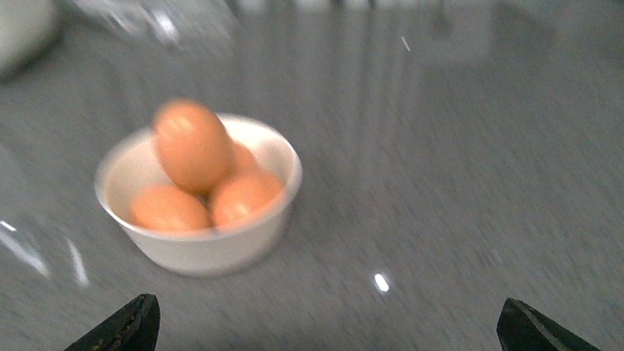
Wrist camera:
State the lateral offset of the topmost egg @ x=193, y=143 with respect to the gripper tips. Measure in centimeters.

Close to 6 centimeters to the left.

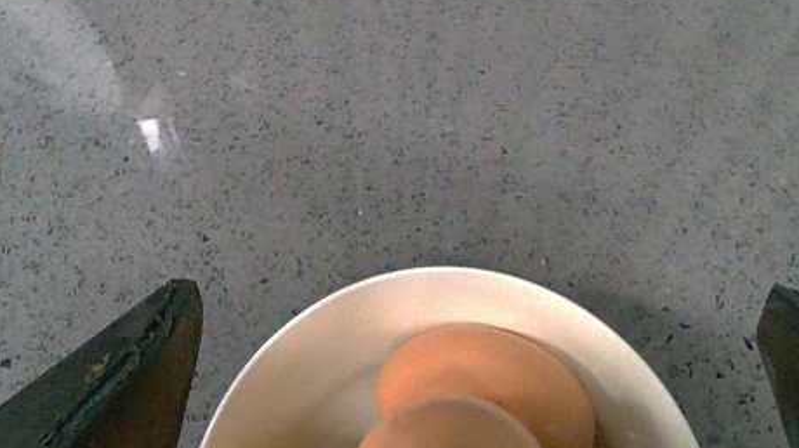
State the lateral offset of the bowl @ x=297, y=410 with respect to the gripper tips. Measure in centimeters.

Close to 4 centimeters to the left.

